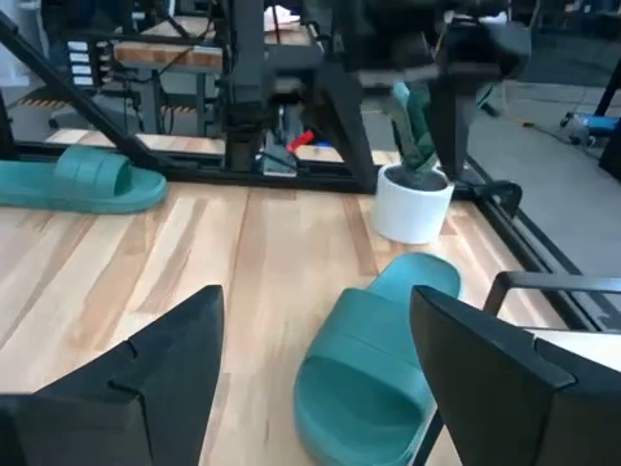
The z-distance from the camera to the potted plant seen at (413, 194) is 51.7 cm.
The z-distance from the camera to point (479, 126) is 390.7 cm.
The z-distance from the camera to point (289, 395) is 34.3 cm.
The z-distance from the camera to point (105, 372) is 6.1 cm.
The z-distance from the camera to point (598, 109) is 395.9 cm.
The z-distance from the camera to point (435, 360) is 9.6 cm.
